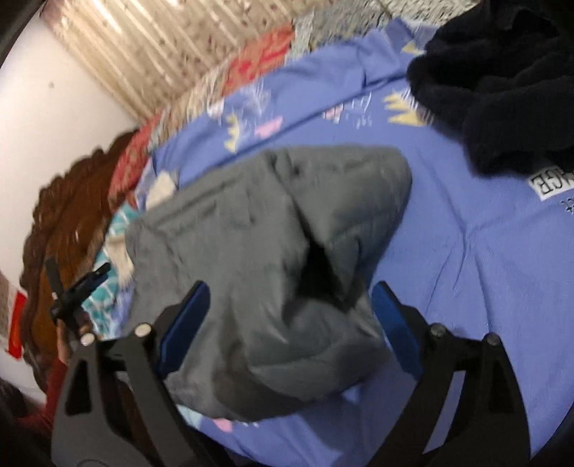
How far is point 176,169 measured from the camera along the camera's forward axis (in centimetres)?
72.3

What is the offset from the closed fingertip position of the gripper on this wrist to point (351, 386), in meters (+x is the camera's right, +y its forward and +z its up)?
(0.054, 0.024, -0.103)

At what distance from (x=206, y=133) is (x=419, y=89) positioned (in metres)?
0.610

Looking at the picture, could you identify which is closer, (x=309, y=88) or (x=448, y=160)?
(x=448, y=160)

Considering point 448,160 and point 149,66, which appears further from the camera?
point 149,66

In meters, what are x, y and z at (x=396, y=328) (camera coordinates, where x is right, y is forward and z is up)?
(0.047, 0.080, -0.043)

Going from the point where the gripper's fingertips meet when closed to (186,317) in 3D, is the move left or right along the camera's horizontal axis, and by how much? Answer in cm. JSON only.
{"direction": "left", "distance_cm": 4.5}

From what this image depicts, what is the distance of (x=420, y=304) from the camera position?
15.6 cm

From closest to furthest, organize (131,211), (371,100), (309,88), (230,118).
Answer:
1. (371,100)
2. (309,88)
3. (230,118)
4. (131,211)

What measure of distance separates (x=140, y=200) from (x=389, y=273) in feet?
3.287

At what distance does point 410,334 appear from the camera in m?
0.068

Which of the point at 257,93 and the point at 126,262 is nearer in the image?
the point at 257,93

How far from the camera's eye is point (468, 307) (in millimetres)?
127

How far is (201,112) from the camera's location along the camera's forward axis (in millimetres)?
631

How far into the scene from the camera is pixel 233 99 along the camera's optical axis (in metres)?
0.558

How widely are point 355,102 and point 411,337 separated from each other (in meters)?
0.439

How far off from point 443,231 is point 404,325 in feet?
0.470

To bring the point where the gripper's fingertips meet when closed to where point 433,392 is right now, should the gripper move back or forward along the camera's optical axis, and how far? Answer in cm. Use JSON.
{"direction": "back", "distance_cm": 8.9}

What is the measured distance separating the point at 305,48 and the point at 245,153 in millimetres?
324

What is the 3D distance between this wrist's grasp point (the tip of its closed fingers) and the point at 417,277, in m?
0.120

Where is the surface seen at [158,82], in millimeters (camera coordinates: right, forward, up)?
(-885, 1074, 987)

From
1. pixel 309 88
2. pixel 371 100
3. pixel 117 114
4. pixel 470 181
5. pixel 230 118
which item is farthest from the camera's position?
pixel 117 114

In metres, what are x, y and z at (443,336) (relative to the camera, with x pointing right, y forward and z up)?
(0.060, 0.062, -0.042)

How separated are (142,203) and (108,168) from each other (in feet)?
1.994

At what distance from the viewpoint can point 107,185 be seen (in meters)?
1.019

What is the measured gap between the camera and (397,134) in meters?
0.270

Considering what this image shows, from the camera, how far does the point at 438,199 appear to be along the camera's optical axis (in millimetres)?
189
